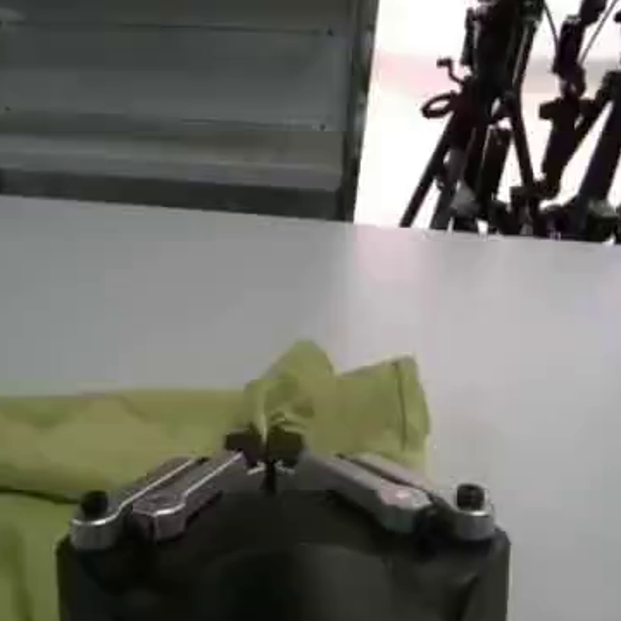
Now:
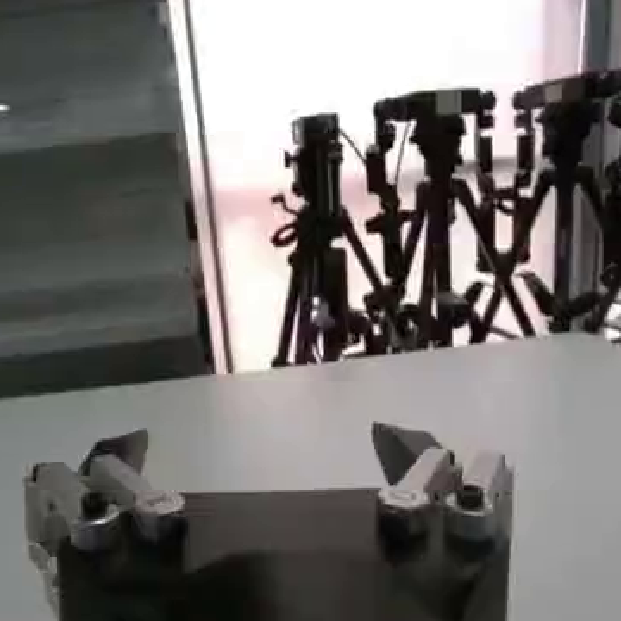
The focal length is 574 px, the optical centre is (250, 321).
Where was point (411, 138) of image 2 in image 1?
[617, 16]
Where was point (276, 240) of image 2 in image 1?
[426, 111]
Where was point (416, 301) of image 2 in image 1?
[567, 203]
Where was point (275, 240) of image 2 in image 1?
[424, 110]
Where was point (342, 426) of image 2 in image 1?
[540, 296]
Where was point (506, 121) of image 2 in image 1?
out of view
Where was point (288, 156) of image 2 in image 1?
[472, 14]
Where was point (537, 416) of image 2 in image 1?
out of view
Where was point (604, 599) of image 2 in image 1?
out of view
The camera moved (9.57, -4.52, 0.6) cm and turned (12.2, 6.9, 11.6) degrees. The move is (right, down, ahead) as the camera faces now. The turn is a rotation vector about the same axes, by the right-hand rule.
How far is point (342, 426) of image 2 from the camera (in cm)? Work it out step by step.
Same point in image 1: (540, 296)
Lens distortion: small
Without the rotation = (540, 296) rotated by (-12.2, -6.9, -11.6) degrees = (461, 368)
Disparity in x = 461 - 342 = 119 px
Pixels from centre = 461 - 250 = 211 px
Depth = (focal length * move right - pixels from centre * move ahead) / disparity = (574 * 9.57 - 211 * 0.6) / 119 = (5493.18 - 126.6) / 119 = 5366.58 / 119 = 45.1 cm
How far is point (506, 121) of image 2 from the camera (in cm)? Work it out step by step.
Same point in image 1: out of view, so can't triangulate
Estimated depth ≈ 145.4 cm
